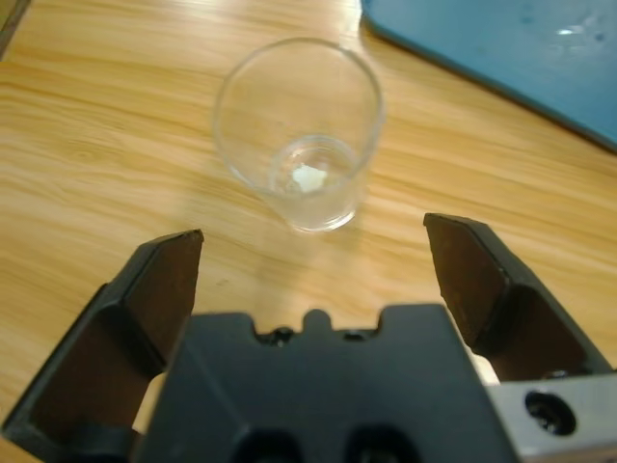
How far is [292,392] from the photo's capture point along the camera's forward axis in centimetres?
4.5

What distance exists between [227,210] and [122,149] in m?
0.101

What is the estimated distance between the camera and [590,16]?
0.631 ft

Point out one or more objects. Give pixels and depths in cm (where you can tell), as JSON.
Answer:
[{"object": "small clear tumbler", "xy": [299, 135]}, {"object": "blue tray", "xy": [501, 48], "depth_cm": 19.7}]

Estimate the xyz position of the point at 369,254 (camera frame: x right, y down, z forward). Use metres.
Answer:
(0.037, 0.003, 0.192)

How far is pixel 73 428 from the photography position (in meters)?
0.059

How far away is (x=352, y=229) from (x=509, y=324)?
0.408 feet

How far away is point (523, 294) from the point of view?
73mm

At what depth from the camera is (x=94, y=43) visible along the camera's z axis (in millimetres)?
241

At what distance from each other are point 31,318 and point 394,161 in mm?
297

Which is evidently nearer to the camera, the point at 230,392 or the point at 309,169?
the point at 230,392

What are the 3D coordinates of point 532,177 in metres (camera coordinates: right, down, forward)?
(0.142, -0.047, 0.185)

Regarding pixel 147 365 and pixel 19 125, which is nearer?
pixel 147 365

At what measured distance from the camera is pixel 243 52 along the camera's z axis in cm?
22.3

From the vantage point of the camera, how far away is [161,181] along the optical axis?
21.6 centimetres

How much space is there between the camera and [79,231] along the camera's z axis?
8.69 inches

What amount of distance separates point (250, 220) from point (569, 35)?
0.858 ft

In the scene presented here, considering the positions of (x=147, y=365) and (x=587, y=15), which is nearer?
(x=147, y=365)
